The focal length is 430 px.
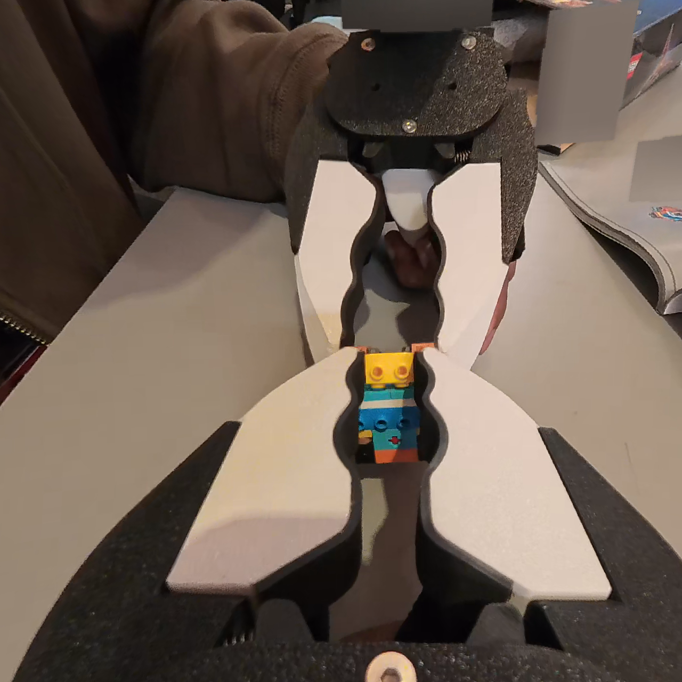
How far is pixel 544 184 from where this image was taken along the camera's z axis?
34.7 cm

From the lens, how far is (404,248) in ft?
0.77

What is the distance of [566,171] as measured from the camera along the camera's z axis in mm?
355

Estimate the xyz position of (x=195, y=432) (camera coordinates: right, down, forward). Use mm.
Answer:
(-65, 43, 202)

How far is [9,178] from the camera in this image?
240mm

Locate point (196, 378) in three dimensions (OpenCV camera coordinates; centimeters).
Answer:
(-7.1, 2.0, 22.4)

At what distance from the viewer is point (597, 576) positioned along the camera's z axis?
5.8 centimetres

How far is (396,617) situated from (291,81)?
0.943 ft

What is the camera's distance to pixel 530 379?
21.3 centimetres

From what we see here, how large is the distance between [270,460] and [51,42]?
0.984ft

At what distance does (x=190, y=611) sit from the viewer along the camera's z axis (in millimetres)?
60

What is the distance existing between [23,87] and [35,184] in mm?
45

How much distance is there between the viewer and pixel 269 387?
218 millimetres

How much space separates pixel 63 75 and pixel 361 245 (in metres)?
0.23

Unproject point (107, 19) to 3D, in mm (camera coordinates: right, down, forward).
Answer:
(-133, -184, 287)

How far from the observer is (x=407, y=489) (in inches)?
6.96

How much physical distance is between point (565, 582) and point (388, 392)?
0.09 metres
